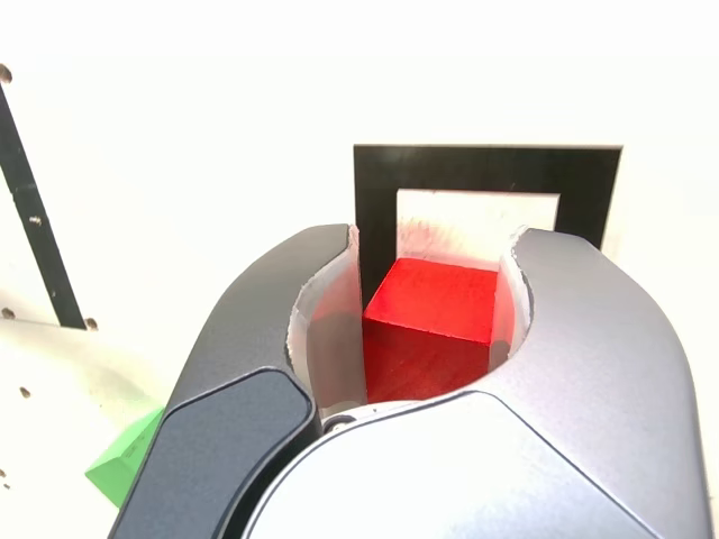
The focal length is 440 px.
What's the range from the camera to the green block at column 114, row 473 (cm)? 24.6
